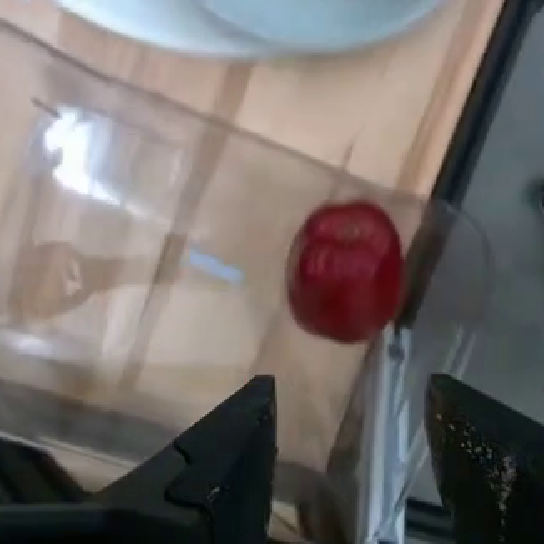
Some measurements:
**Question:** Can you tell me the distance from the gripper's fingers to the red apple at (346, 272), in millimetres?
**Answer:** 160

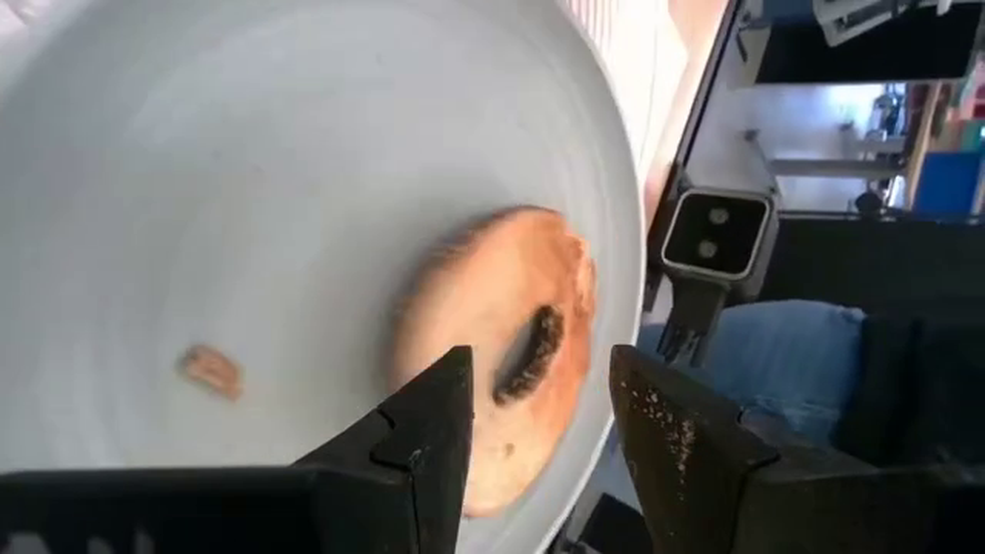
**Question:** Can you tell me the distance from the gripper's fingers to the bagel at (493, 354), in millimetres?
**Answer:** 46

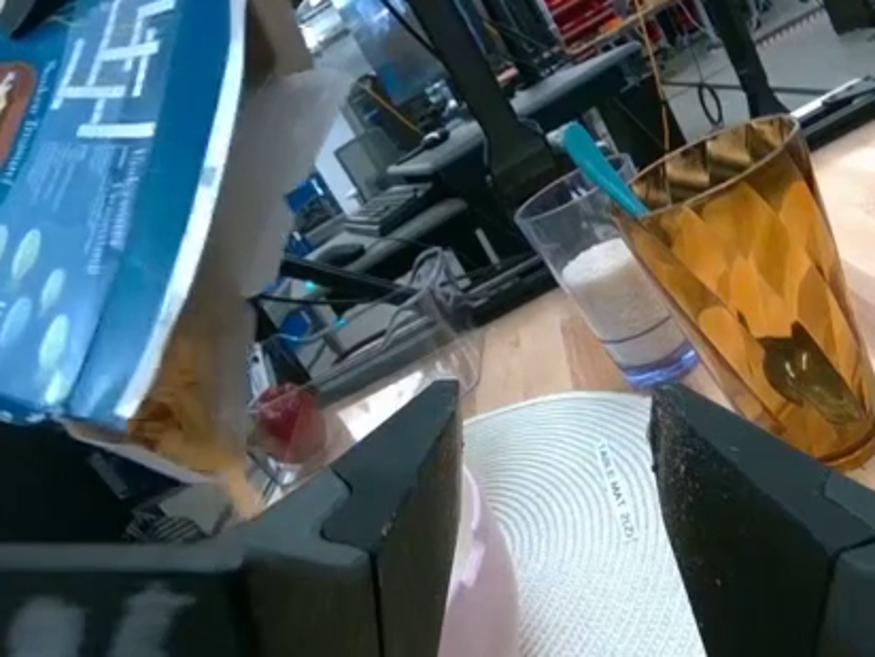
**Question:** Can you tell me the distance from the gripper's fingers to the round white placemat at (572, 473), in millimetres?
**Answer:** 344

